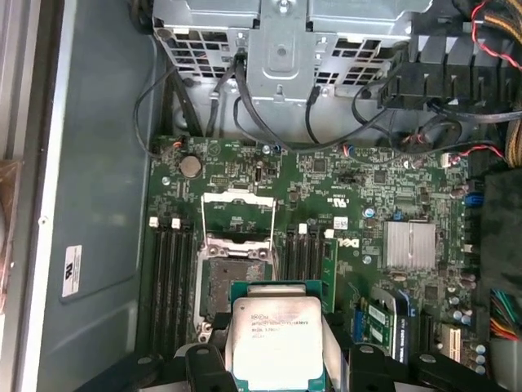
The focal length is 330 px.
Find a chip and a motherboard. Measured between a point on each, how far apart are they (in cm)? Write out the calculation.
Chip: at (320, 163), depth ≈ 31.1 cm
Motherboard: at (367, 222), depth ≈ 30.4 cm
Difference across the image ≈ 7.1 cm
Depth difference = 31.1 - 30.4 = 0.7 cm
Total distance = sqrt(difference across the image^2 + depth difference^2) = sqrt(7.1^2 + 0.7^2) = 7.1 cm
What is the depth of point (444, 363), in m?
0.102
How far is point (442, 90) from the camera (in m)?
0.237
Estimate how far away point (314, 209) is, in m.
0.307
